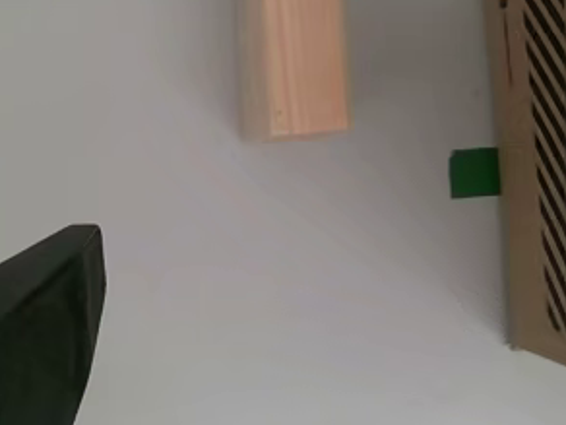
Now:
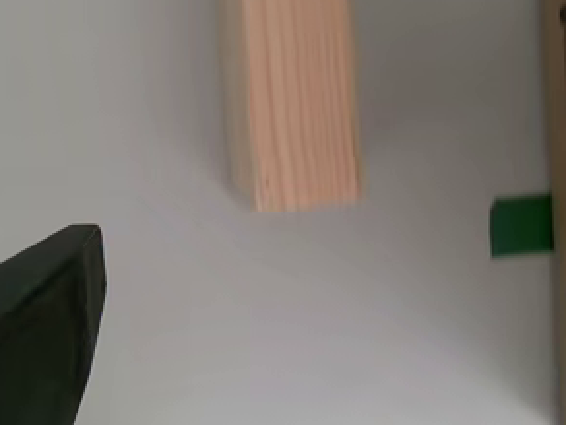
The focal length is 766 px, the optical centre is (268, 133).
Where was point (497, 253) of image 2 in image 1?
[455, 195]
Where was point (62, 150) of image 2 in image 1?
[108, 102]
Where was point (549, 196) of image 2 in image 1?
[496, 148]
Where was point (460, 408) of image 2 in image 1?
[427, 321]
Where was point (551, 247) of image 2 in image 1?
[498, 190]
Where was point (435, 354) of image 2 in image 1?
[406, 276]
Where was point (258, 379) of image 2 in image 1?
[264, 293]
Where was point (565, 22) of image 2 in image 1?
[503, 7]
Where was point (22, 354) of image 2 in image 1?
on the gripper
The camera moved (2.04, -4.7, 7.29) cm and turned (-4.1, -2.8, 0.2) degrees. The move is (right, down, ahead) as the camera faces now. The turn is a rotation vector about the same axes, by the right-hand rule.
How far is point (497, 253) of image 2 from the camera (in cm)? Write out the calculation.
In image 1: (455, 195)
Lens distortion: small
With the camera's turn undone = (455, 195) rotated by (4.1, 2.8, -0.2) degrees = (495, 140)
Parallax in y = 140 - 253 = -113 px
Pixels from centre = 140 - 133 = 7 px
Depth = (focal length * move down - pixels from centre * move ahead) / parallax = (766 * (-4.7) - 7 * 7.29) / (-113) = (-3600.2 - 51.03) / (-113) = -3651.23 / (-113) = 32.3 cm
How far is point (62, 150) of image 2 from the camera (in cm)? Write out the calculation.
In image 1: (108, 102)
Lens distortion: small
With the camera's turn undone = (108, 102) rotated by (4.1, 2.8, -0.2) degrees = (146, 48)
Parallax in y = 48 - 150 = -102 px
Pixels from centre = 48 - 133 = -85 px
Depth = (focal length * move down - pixels from centre * move ahead) / parallax = (766 * (-4.7) - (-85) * 7.29) / (-102) = (-3600.2 - (-619.65)) / (-102) = -2980.55 / (-102) = 29.2 cm
